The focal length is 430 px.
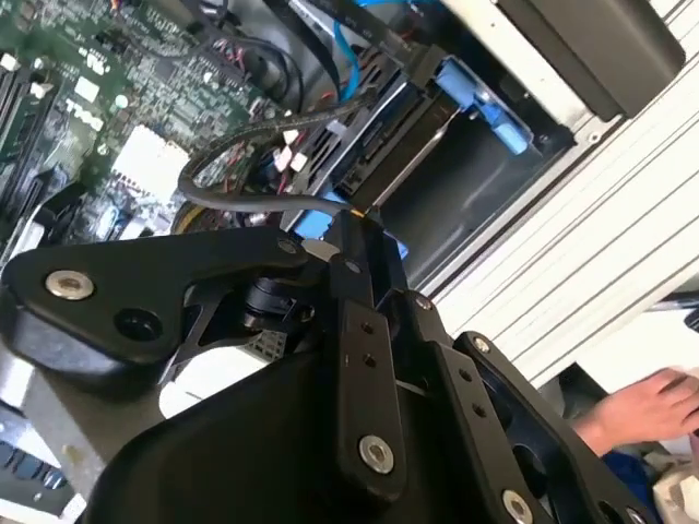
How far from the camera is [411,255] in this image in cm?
23.8

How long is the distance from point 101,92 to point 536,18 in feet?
0.932

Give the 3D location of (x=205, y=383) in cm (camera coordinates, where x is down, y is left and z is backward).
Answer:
(7.0, 8.0, -24.3)

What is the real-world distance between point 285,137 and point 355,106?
0.267ft

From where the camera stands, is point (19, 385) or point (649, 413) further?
point (649, 413)

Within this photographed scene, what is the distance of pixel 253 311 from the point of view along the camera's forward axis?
0.350 ft

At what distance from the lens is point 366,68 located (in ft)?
0.715

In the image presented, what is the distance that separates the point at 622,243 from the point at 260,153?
12.52 inches

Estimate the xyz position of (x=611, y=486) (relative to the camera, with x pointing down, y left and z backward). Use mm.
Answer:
(45, -53, -86)

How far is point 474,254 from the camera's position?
7.81 inches

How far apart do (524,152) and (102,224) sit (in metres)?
0.320

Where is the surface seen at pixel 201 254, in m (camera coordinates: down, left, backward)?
(-0.001, 0.031, -0.092)

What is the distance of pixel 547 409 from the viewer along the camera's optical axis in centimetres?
10.1

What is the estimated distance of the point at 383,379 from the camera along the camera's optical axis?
81 mm

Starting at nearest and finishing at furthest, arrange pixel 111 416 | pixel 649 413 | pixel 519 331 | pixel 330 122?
pixel 111 416
pixel 330 122
pixel 519 331
pixel 649 413

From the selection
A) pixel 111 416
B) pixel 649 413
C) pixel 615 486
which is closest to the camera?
pixel 111 416

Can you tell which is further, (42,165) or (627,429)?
(627,429)

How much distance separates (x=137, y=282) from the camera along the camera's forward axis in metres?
0.077

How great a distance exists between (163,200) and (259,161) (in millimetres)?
101

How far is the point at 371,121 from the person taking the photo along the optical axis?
0.189m

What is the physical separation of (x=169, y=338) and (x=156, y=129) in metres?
0.287

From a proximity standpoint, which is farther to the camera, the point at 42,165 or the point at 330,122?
the point at 42,165

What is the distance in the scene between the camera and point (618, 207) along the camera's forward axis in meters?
0.360
